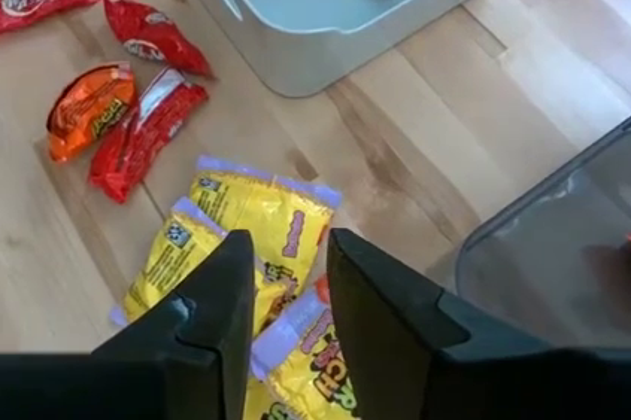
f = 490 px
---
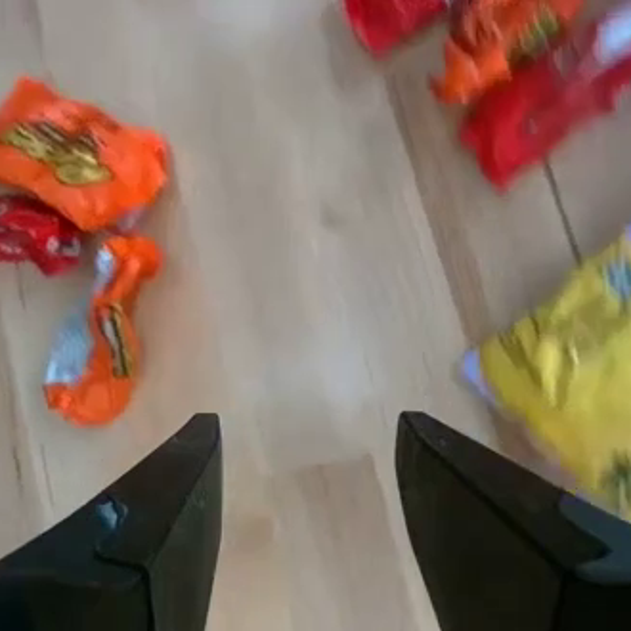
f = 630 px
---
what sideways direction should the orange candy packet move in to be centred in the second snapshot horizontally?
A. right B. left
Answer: A.
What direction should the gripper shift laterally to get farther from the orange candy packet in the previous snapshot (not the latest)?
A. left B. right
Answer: B.
